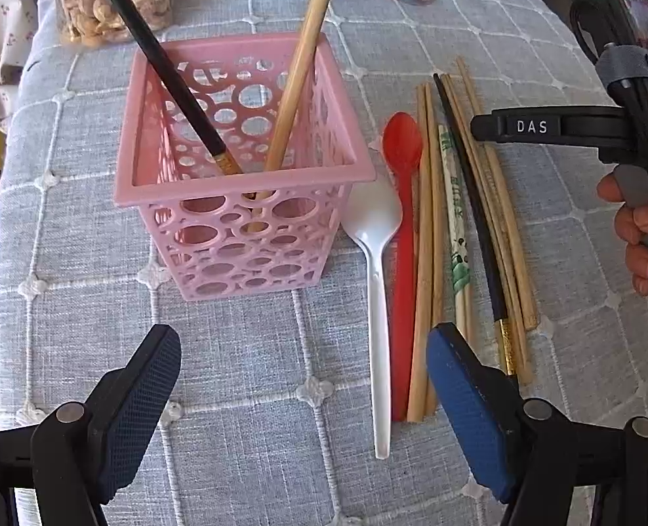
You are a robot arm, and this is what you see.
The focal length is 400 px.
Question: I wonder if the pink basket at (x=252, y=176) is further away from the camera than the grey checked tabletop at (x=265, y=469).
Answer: No.

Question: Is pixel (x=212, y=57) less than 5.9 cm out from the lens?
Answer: No.

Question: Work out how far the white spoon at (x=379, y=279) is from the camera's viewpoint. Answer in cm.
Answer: 21.5 cm.

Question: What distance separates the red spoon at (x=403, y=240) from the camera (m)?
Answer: 0.223 m.

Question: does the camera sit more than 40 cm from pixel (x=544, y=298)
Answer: No.

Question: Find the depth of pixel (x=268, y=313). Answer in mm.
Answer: 201 mm.

